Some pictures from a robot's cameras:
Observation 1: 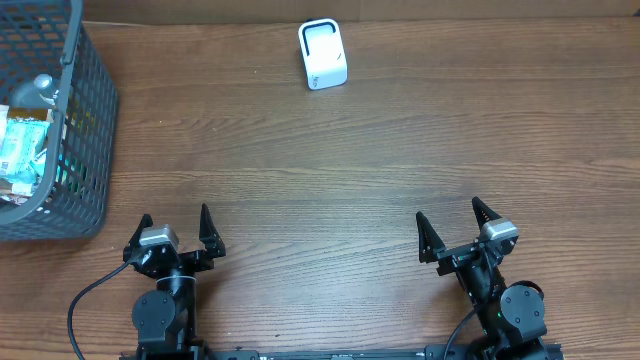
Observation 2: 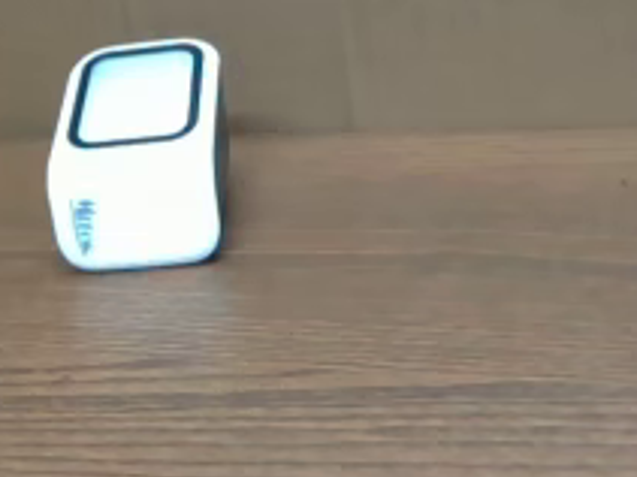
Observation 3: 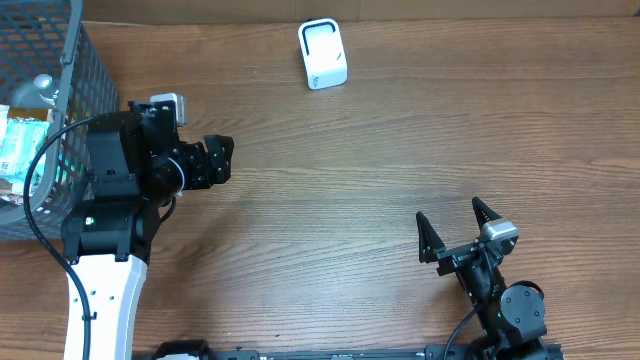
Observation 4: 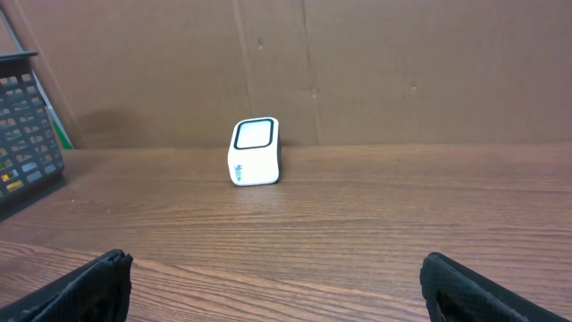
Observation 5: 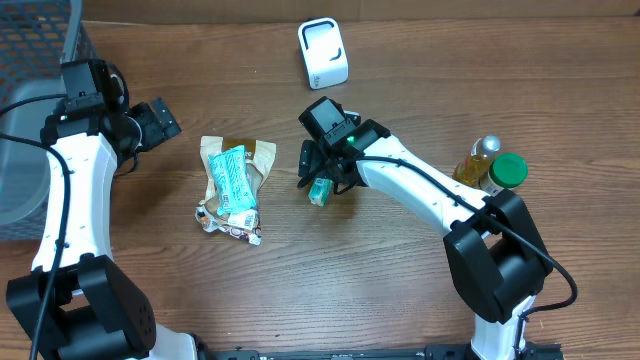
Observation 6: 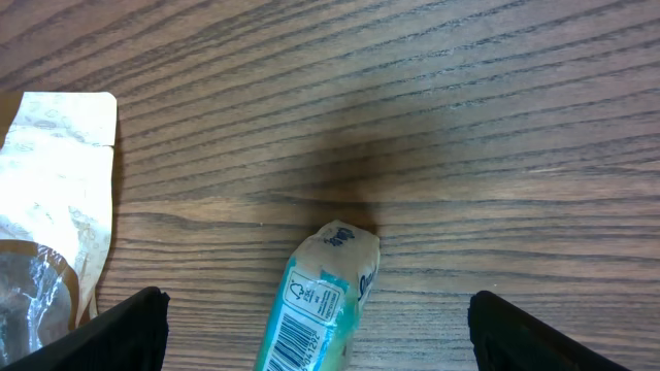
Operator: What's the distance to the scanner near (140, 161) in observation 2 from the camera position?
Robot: 50.0 cm, roughly.
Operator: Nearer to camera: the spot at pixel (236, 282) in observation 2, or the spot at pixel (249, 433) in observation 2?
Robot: The spot at pixel (249, 433) in observation 2 sits closer.
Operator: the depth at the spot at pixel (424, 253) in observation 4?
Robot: Around 32.7 cm.
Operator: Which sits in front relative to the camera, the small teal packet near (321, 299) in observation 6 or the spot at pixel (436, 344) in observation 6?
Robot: It looks like the small teal packet near (321, 299) in observation 6 is nearer.
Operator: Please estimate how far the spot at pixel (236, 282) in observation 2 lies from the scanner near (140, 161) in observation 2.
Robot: Looks like 8.0 cm.
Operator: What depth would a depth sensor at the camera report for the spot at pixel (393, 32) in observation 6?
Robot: Somewhere near 13.6 cm.
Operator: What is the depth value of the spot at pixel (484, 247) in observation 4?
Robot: 32.2 cm from the camera.
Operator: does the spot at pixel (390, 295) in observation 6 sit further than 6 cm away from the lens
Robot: yes
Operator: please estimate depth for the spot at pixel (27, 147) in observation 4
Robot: Close to 57.1 cm.
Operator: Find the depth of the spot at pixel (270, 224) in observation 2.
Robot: Roughly 54.9 cm from the viewpoint.
